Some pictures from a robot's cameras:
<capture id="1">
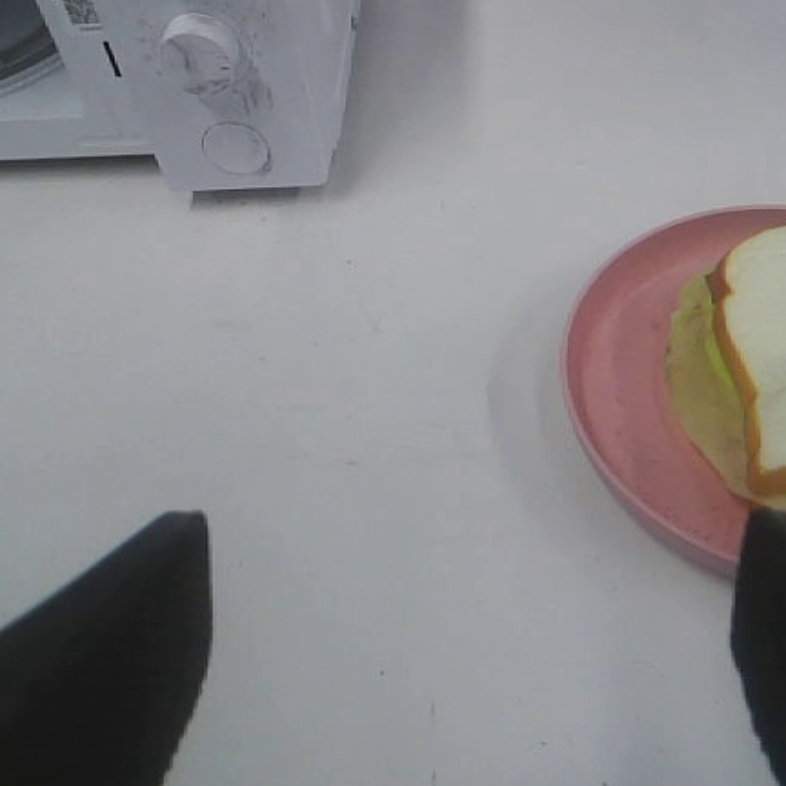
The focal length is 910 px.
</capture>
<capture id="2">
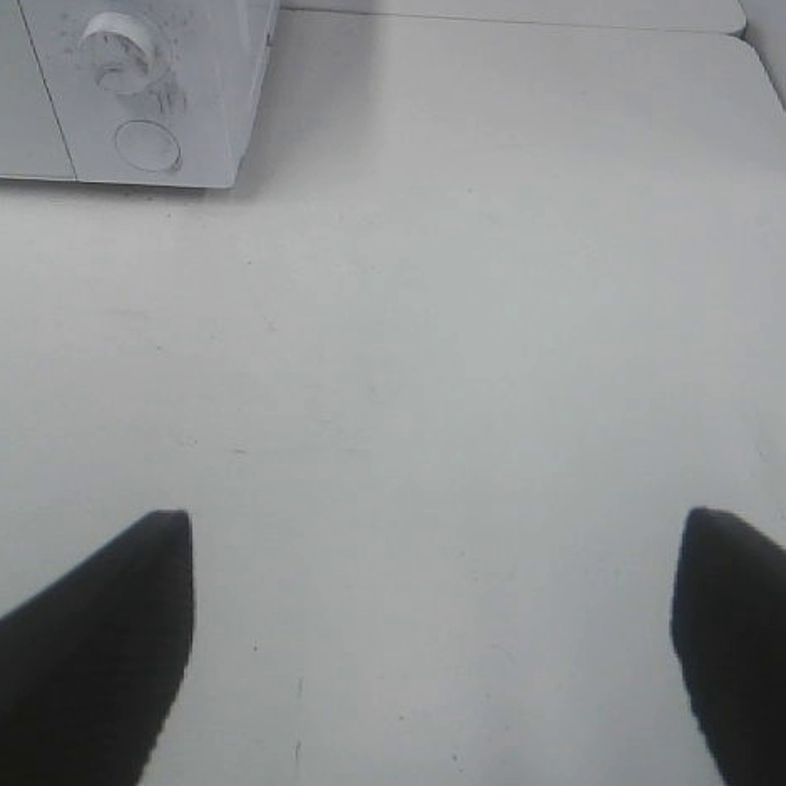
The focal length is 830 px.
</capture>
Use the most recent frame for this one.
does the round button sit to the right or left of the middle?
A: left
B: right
A
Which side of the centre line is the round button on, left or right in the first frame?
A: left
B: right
A
